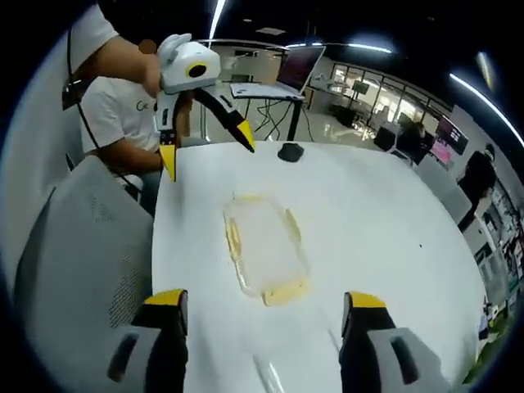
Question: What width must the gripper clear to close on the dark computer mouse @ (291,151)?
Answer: 55 millimetres

